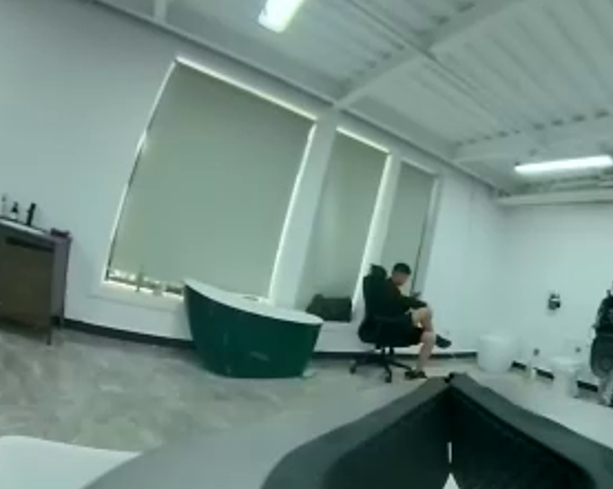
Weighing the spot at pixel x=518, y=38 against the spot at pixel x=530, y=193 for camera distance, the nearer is the spot at pixel x=518, y=38.
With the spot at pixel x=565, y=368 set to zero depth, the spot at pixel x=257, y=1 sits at -0.43 meters.
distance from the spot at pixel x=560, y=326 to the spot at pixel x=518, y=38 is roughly 3.82 meters
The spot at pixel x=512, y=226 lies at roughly 4.61 meters from the camera.
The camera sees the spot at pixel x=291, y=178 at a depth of 3.94 meters.
